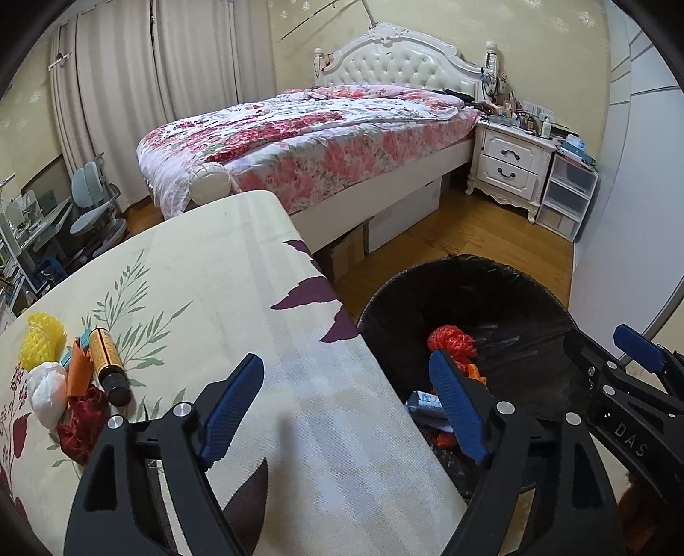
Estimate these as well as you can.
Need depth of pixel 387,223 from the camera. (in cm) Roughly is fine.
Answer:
Close to 118 cm.
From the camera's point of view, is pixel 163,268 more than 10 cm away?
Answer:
yes
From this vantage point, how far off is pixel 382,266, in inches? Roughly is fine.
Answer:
Maybe 46 in.
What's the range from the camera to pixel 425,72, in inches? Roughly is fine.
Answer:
Roughly 59 in from the viewpoint.
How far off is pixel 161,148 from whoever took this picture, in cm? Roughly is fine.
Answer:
About 85 cm.
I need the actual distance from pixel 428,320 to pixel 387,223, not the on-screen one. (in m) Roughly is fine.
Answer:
Somewhere around 0.91 m.
